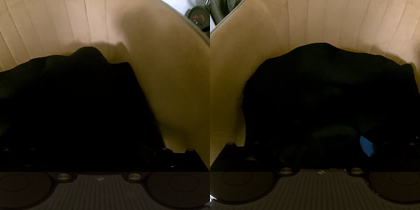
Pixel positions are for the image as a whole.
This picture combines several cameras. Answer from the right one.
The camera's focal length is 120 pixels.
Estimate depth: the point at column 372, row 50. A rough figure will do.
about 0.26 m

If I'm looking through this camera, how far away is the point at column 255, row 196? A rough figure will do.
about 0.04 m

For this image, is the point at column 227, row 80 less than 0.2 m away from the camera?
yes

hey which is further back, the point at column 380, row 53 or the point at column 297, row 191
the point at column 380, row 53

